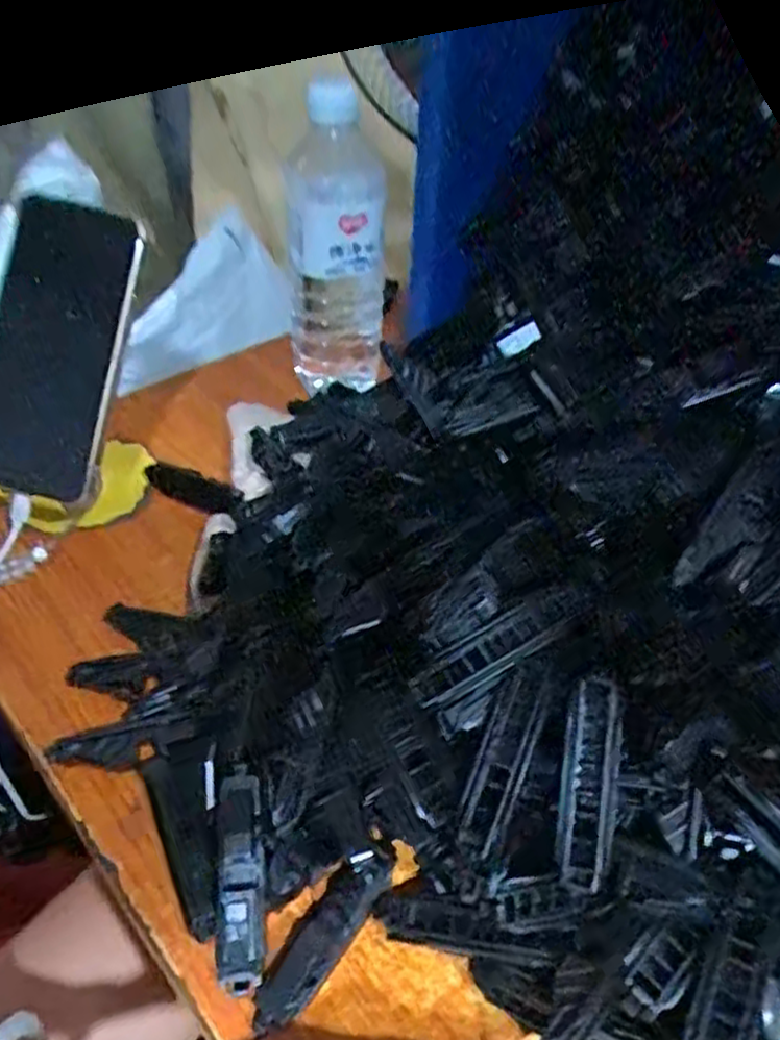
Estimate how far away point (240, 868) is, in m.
0.295
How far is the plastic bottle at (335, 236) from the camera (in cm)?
54.7
